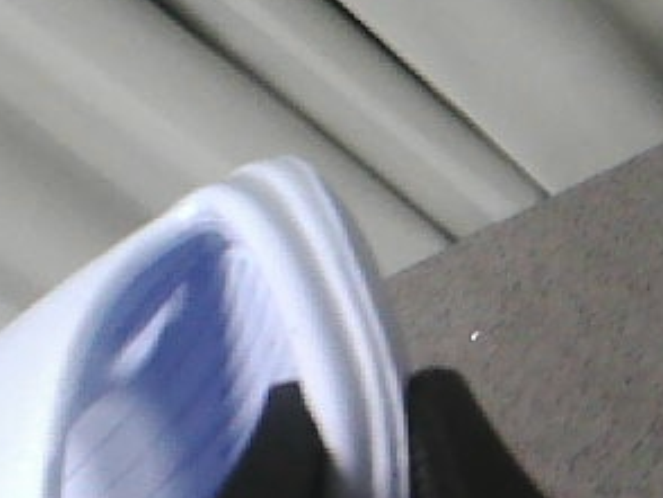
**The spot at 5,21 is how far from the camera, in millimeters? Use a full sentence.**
In this image, the depth of the spot at 5,21 is roughly 620mm.

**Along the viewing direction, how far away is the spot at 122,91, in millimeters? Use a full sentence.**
The z-distance from the camera to the spot at 122,91 is 642mm.

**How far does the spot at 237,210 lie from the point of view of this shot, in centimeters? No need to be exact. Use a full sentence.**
The z-distance from the camera to the spot at 237,210 is 13cm.

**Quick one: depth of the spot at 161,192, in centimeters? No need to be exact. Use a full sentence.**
The distance between the lens and the spot at 161,192 is 75cm.

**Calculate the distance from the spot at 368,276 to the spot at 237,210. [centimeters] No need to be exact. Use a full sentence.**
The Euclidean distance from the spot at 368,276 to the spot at 237,210 measures 2cm.

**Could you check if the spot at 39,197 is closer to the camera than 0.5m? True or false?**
false

